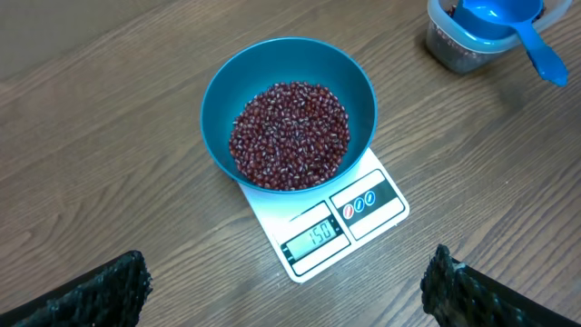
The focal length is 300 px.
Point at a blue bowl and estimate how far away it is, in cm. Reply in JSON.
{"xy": [285, 59], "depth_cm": 32.7}
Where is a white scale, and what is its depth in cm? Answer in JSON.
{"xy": [320, 222], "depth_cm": 32.2}
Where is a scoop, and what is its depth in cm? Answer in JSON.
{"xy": [505, 14], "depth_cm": 37.8}
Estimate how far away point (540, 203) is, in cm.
33.4
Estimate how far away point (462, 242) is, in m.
0.323
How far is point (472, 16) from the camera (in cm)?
34.2
